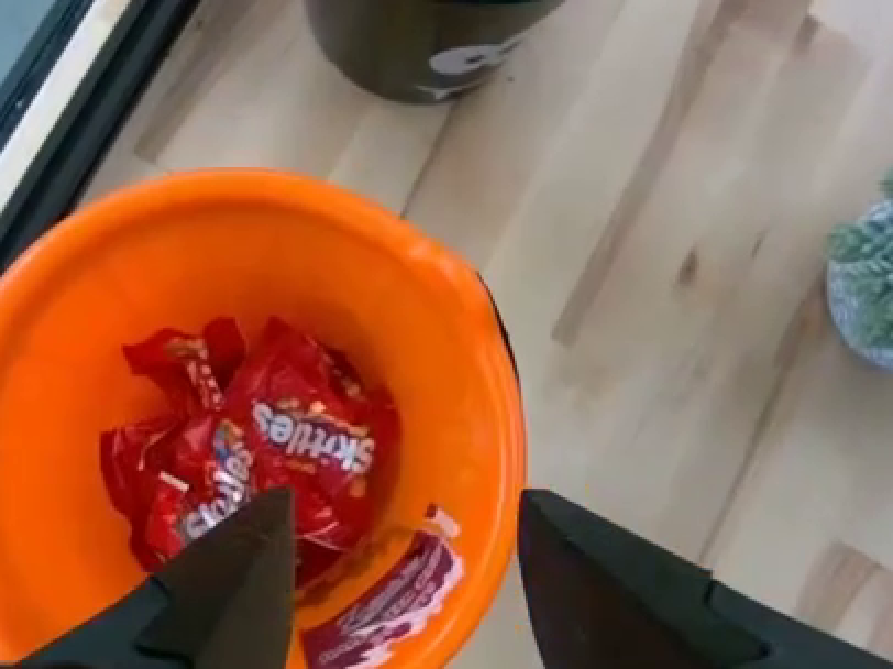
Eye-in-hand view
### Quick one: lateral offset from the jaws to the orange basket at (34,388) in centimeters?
10.8 to the left

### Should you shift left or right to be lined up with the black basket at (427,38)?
right

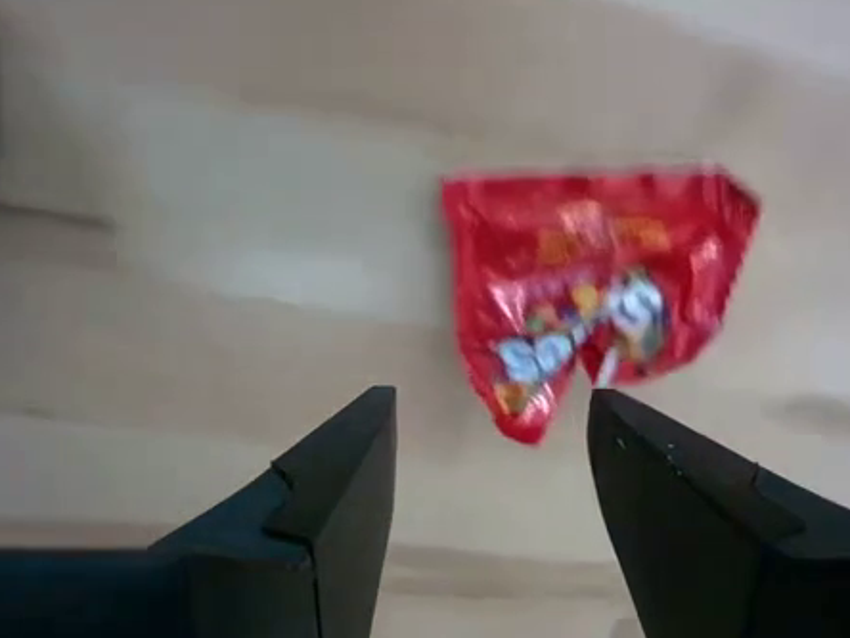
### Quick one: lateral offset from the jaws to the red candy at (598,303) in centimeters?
2.6 to the right

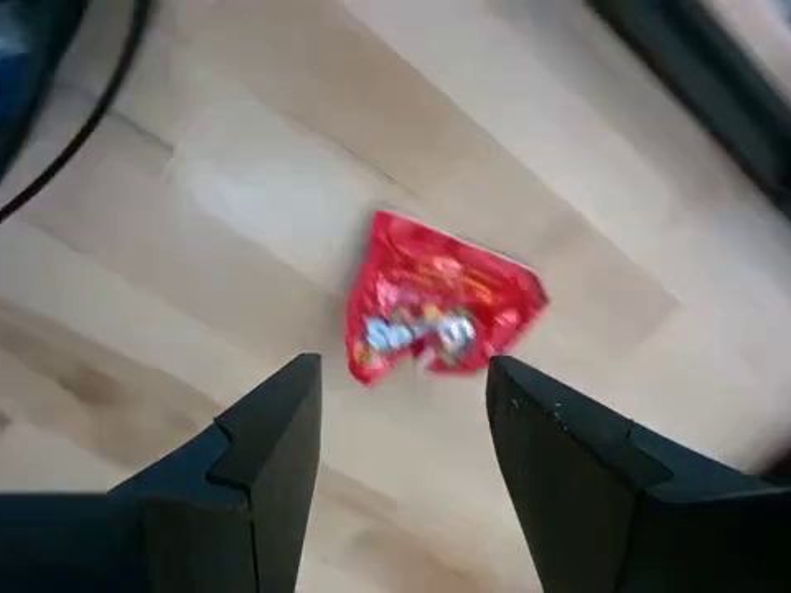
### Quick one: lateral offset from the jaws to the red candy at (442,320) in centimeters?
1.8 to the right

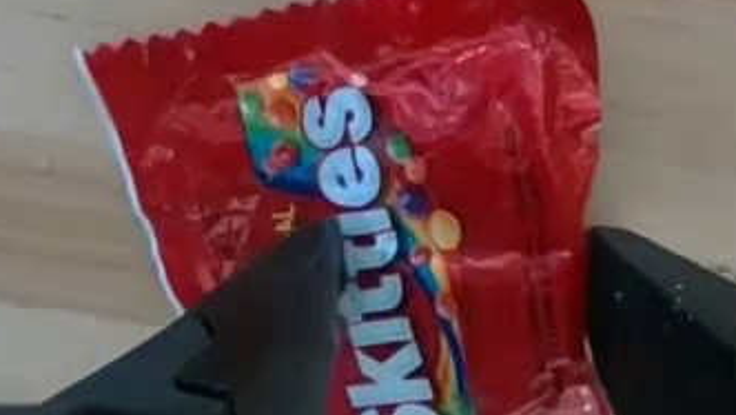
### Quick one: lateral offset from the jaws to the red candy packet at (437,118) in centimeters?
0.7 to the left

